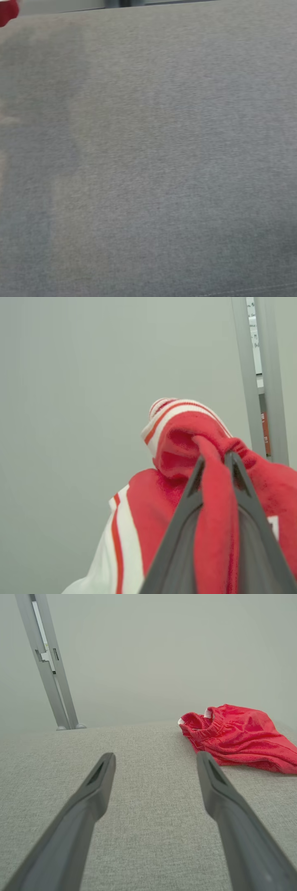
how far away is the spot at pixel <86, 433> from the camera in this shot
0.530 metres
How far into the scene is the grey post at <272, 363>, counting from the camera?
0.475 metres
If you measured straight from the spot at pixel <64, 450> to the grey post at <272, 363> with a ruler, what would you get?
0.460 metres
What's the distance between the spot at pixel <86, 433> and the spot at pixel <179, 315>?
0.293 metres
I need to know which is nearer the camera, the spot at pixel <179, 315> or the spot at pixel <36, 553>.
the spot at pixel <179, 315>
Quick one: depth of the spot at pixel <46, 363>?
0.518 metres
